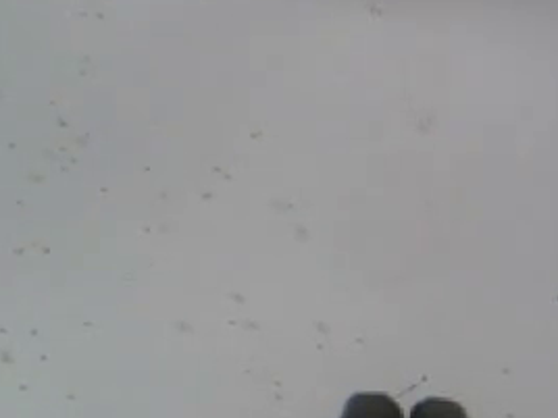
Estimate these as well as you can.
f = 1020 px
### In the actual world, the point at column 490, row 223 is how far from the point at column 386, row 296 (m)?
0.046 m

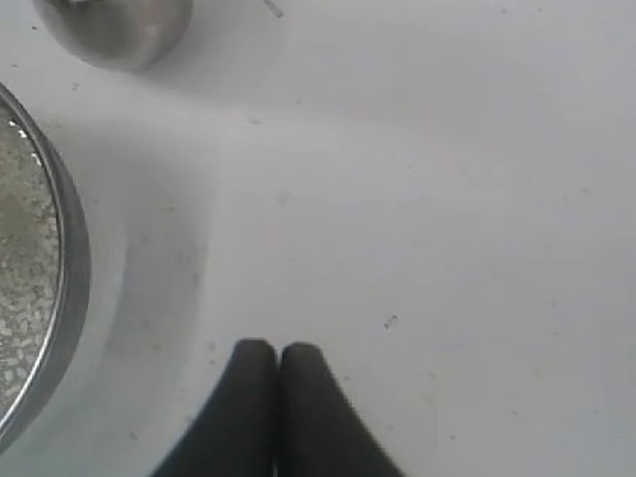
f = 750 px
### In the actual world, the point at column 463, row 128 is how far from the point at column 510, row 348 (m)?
0.118 m

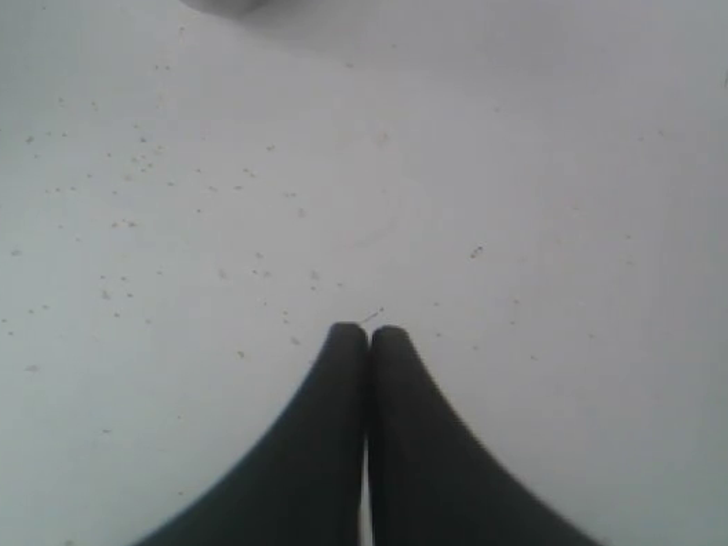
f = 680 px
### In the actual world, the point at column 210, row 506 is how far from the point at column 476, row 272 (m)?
0.304 m

